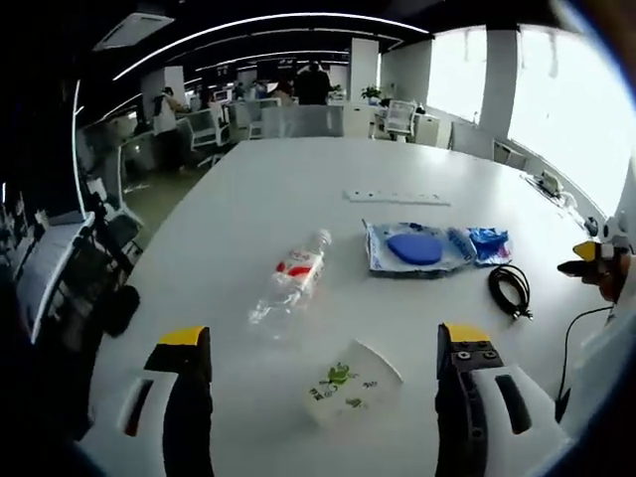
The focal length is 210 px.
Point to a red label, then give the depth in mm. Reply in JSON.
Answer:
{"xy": [290, 279], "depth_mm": 241}

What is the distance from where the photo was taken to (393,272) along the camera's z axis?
31.7 cm

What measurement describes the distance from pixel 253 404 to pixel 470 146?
67.06 inches

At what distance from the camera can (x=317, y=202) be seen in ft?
1.543

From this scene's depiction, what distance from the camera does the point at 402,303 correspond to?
0.273 m

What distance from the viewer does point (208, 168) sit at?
2.643 metres

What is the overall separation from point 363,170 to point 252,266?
455 millimetres

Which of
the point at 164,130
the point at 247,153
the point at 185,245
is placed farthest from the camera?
the point at 164,130

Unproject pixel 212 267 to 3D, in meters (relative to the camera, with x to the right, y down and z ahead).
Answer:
(-0.187, 0.053, 0.314)

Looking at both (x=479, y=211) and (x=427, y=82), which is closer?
(x=479, y=211)

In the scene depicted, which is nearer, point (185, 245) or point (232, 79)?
point (185, 245)

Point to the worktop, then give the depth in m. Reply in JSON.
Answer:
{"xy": [279, 189], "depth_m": 0.517}

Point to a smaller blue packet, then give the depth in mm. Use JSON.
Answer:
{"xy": [487, 242], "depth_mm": 338}

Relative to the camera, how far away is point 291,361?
0.211 m

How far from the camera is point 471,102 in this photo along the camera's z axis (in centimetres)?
217.4

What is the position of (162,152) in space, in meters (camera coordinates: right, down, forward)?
(-2.622, -1.356, 2.453)

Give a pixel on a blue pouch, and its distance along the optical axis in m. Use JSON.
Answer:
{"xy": [416, 247], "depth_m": 0.343}

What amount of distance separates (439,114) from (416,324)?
4253mm

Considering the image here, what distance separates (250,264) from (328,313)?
0.149m

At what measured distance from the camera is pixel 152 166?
2.584 m

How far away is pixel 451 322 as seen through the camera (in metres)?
0.243
